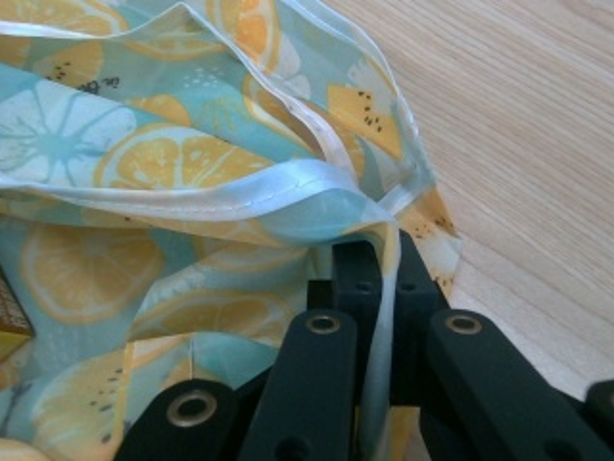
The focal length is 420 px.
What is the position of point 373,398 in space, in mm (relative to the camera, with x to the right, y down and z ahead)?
(13, 32, 78)

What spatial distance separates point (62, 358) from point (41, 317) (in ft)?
0.047

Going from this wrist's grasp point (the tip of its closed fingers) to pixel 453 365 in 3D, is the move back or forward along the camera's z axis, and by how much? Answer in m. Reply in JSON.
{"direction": "back", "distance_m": 0.052}

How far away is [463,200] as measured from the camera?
12.9 centimetres

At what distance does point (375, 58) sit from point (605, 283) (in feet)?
0.323

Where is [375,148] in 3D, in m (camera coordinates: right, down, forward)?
(0.020, -0.024, 0.122)

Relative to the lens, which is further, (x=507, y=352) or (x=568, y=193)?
(x=568, y=193)

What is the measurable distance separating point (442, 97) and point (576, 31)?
0.186ft

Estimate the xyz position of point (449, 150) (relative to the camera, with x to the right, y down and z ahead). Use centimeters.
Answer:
(4.8, -2.7, 13.7)

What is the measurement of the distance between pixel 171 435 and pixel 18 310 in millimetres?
88

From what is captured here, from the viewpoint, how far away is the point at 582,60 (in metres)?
0.141

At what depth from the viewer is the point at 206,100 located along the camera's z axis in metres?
0.141

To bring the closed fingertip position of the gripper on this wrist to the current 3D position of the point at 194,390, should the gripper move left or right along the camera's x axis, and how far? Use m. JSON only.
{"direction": "left", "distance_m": 0.031}

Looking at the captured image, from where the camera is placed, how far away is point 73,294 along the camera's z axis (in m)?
0.120

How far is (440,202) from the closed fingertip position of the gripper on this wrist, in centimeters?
2.8

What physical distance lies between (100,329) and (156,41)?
4.00 inches

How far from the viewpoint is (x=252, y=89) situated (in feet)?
0.458

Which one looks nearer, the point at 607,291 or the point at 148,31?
the point at 607,291

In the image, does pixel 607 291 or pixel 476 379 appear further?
pixel 607 291

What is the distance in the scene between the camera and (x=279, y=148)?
12.5 cm

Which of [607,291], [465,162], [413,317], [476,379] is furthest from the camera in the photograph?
[465,162]

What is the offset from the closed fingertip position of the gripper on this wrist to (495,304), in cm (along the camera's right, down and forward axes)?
(3.9, 1.5, 0.5)

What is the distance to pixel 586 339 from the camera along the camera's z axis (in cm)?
10.9

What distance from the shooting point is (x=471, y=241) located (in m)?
0.124

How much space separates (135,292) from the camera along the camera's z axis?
0.120 meters

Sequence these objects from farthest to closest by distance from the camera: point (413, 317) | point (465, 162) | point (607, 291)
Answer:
1. point (465, 162)
2. point (607, 291)
3. point (413, 317)
